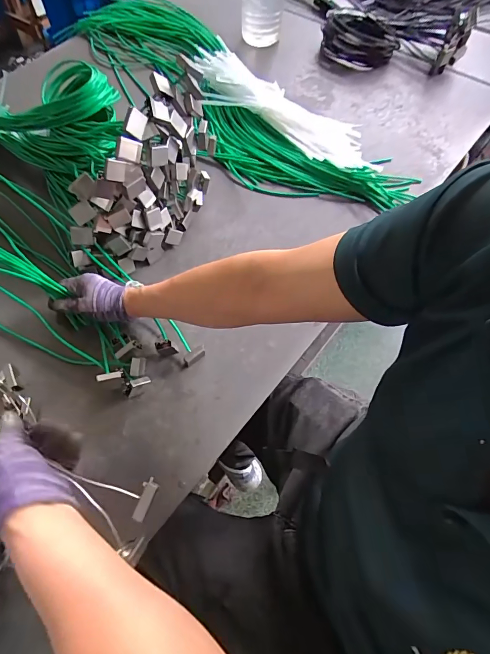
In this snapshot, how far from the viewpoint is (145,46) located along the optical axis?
0.92m

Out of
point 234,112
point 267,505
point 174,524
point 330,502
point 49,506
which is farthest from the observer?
point 267,505

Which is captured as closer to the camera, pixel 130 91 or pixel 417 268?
pixel 417 268

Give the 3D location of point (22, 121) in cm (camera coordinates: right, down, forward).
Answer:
(-40.3, -37.0, 64.8)

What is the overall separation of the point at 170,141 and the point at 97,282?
23.0cm

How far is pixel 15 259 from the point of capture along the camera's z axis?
0.54m

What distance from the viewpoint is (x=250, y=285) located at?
42.5 centimetres

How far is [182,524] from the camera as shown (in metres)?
0.53

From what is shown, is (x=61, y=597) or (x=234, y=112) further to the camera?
(x=234, y=112)

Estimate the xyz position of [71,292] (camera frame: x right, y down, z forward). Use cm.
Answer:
(-26.4, -5.2, 55.1)

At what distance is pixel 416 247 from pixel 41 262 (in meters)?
0.61

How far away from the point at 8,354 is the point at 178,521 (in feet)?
1.20

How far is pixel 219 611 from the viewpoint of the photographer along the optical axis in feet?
1.46

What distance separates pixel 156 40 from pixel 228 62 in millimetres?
266

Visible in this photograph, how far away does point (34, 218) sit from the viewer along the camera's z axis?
0.65 meters

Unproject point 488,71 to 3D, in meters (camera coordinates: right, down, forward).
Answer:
(0.538, -0.570, 0.864)

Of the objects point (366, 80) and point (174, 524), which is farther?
point (366, 80)

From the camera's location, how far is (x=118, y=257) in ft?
1.98

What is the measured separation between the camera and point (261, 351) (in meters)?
0.58

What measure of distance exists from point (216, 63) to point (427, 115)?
17.96 inches

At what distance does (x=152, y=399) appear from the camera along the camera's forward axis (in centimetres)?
54.6

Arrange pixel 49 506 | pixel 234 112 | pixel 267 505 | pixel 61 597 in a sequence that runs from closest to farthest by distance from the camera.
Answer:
1. pixel 61 597
2. pixel 49 506
3. pixel 234 112
4. pixel 267 505

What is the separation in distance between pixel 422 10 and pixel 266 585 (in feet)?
4.10
